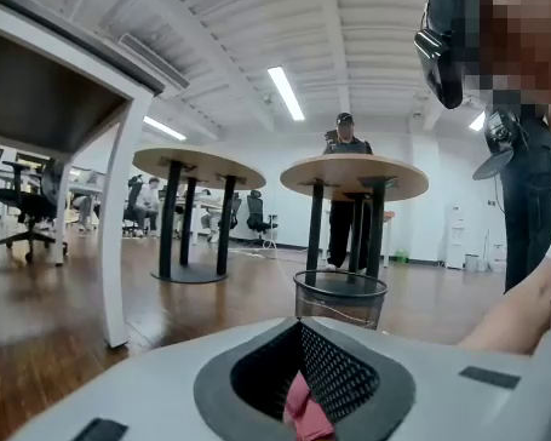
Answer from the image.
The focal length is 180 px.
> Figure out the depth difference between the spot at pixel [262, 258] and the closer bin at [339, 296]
1.98 meters
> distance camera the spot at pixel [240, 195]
4.39 meters
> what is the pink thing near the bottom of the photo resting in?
the pink thing is in the dark opening with the textured black sides.
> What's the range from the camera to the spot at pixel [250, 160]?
4.38 meters
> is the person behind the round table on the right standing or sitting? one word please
standing
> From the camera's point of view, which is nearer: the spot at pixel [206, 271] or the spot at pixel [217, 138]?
the spot at pixel [206, 271]
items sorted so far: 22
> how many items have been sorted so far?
22 items have been sorted so far.
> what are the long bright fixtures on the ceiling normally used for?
lighting up the room
